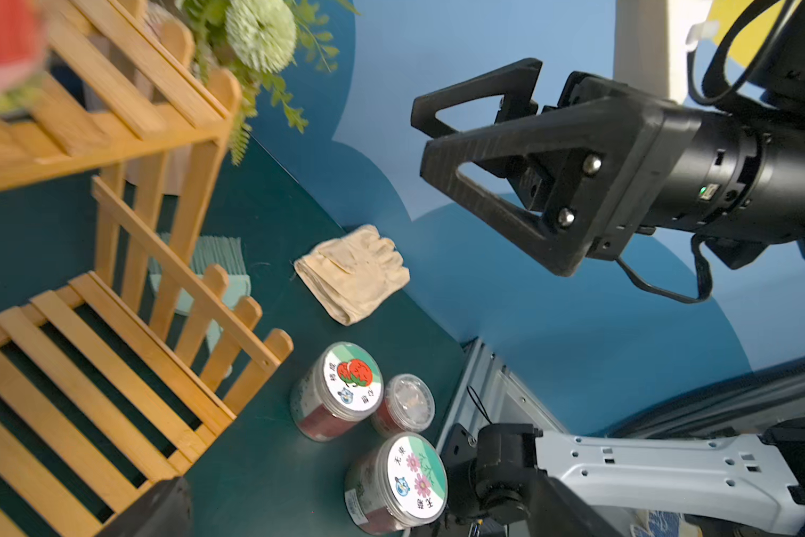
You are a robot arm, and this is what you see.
Okay, and how long is the tomato jar at 339,392?
[1] 0.111 m
[2] 0.056 m
[1] 0.111 m
Tell me how wide the tomato jar at 339,392 is.
[1] 0.036 m
[2] 0.073 m
[3] 0.017 m
[2] 0.073 m
Please check if the cream glove at 352,270's width goes beyond 0.29 m.
[1] No
[2] Yes
[1] No
Which is nearer in depth, the cream glove at 352,270 or the tomato jar at 339,392?
[1] the cream glove
[2] the tomato jar
[2] the tomato jar
